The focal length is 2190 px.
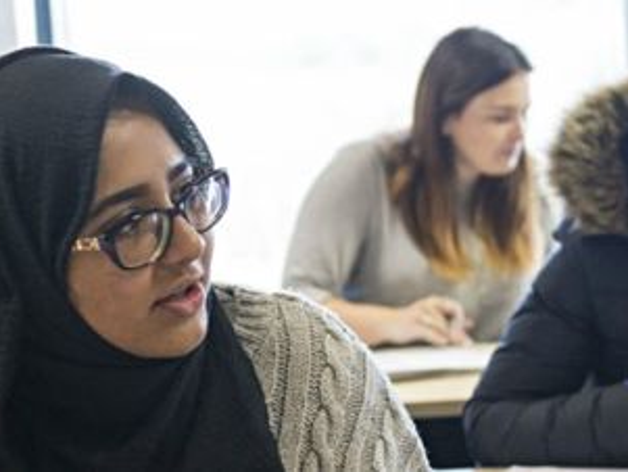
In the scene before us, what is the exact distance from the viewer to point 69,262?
189 cm

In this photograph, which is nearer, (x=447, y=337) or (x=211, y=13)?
(x=447, y=337)

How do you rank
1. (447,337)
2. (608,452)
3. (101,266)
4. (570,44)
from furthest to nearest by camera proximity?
1. (570,44)
2. (447,337)
3. (608,452)
4. (101,266)

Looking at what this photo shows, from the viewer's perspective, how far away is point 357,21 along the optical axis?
20.3ft

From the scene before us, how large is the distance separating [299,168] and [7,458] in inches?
172

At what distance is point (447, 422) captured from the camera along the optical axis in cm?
362

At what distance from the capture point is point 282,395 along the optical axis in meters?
2.09

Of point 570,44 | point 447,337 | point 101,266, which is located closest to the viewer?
point 101,266

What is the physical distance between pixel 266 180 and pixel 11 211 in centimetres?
443

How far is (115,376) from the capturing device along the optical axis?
1971 mm

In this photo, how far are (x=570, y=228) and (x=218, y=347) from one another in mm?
1147

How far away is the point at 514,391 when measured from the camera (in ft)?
9.83

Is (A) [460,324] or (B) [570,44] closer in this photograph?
(A) [460,324]

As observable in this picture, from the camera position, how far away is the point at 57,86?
6.20 ft

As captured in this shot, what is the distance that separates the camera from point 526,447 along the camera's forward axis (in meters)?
2.94

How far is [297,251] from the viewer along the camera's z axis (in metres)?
4.66

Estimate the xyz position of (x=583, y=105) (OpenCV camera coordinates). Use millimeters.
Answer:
(355, -173, 2892)

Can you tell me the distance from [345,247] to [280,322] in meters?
2.52

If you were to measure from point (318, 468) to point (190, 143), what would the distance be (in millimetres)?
341

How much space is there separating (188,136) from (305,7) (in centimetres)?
426

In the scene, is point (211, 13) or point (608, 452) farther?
point (211, 13)

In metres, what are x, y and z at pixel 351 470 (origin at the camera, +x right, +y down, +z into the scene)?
(0.04, 0.22, 2.06)

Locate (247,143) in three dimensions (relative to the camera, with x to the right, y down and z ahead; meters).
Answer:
(-0.19, -0.26, 6.26)
